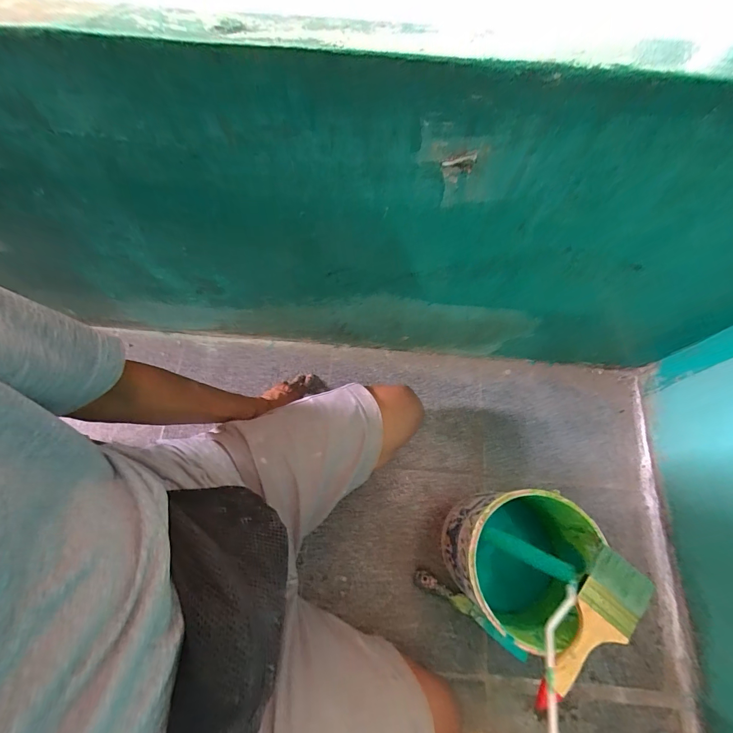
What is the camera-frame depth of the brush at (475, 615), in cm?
57.5
